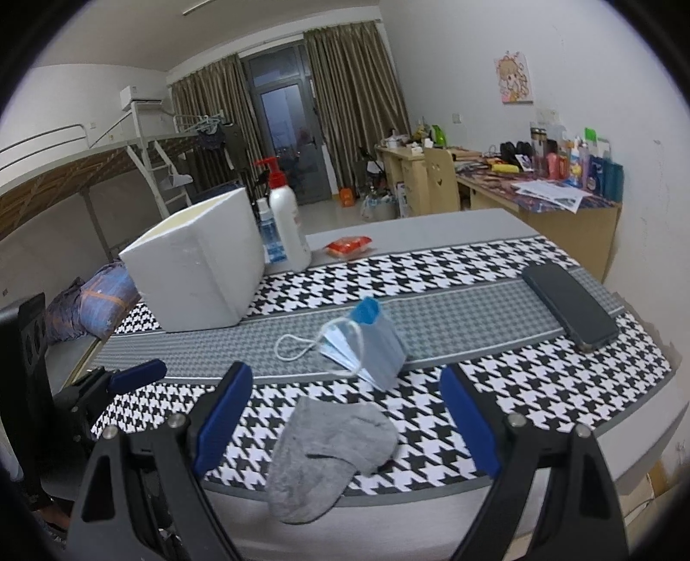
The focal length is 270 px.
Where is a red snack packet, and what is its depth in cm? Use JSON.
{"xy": [349, 247], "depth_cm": 43.8}
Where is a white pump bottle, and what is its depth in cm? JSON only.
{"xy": [286, 220], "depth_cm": 39.8}
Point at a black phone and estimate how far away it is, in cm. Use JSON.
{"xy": [569, 302], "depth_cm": 23.5}
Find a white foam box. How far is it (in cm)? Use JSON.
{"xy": [198, 268], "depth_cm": 29.7}
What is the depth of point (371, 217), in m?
2.637
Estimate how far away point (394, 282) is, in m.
0.367
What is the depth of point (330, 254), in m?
0.482
